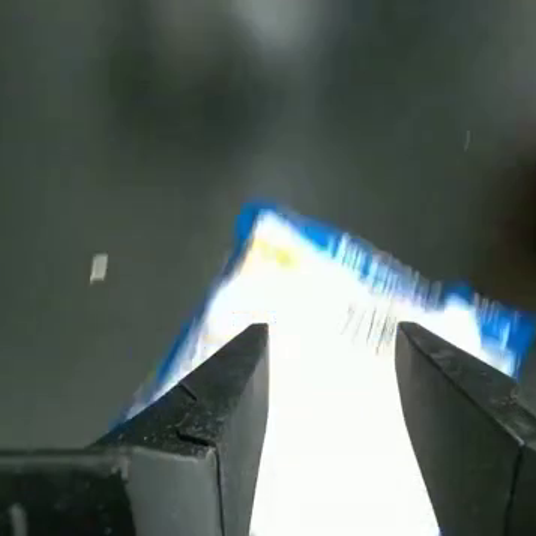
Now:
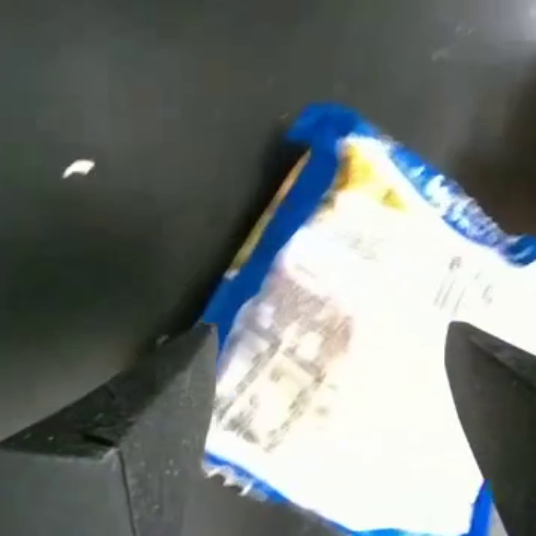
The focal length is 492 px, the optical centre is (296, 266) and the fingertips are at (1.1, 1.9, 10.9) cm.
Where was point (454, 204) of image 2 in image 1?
[363, 259]
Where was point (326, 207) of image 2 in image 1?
[236, 271]
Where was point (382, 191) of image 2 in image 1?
[277, 254]
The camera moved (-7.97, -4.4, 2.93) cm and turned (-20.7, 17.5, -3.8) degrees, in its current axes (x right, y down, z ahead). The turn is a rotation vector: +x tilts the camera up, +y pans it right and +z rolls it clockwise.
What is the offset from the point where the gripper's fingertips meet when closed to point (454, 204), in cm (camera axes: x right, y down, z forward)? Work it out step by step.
Same point in image 1: (363, 259)
Lens distortion: small
With the camera's turn undone = (363, 259) rotated by (20.7, -17.5, 3.8) degrees = (216, 70)
Disparity in x = 216 - 454 = -238 px
Pixels from centre = 216 - 296 = -80 px
Depth = (focal length · move right - pixels from centre · move ahead) / disparity = (492 · (-7.97) - (-80) · 2.93) / (-238) = (-3921.24 - (-234.4)) / (-238) = -3686.84 / (-238) = 15.5 cm
Right of the camera = (x - centre x) · depth / focal length = (454 - 296) · 15.5 / 492 = 5.0 cm
Down from the camera = (y - centre y) · depth / focal length = (204 - 266) · 15.5 / 492 = -2.0 cm
Offset = (right, down, depth) - fingertips = (5.0, -2.0, 15.5) - (1.1, 1.9, 10.9) = (3.9, -3.9, 4.6) cm
Between the fingers? no
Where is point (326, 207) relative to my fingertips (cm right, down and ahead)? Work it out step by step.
Same point in image 1: (236, 271)
Lens distortion: small
With the camera's turn undone = (236, 271) rotated by (20.7, -17.5, 3.8) degrees = (66, 65)
Disparity in x = 66 - 326 = -260 px
Pixels from centre = 66 - 296 = -230 px
Depth = (focal length · move right - pixels from centre · move ahead) / disparity = (492 · (-7.97) - (-230) · 2.93) / (-260) = (-3921.24 - (-673.9)) / (-260) = -3247.34 / (-260) = 12.5 cm
Right of the camera = (x - centre x) · depth / focal length = (326 - 296) · 12.5 / 492 = 0.8 cm
Down from the camera = (y - centre y) · depth / focal length = (207 - 266) · 12.5 / 492 = -1.5 cm
Offset = (right, down, depth) - fingertips = (0.8, -1.5, 12.5) - (1.1, 1.9, 10.9) = (-0.3, -3.4, 1.6) cm
Between the fingers? no
